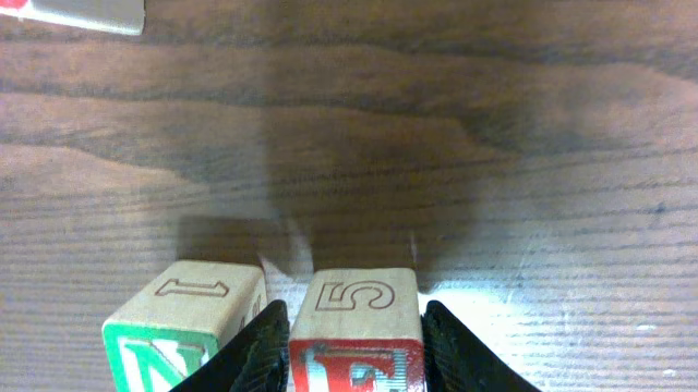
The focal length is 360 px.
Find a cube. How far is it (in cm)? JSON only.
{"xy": [354, 346], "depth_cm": 7.5}
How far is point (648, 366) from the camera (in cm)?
10.3
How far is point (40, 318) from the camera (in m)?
0.125
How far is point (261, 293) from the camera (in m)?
0.106
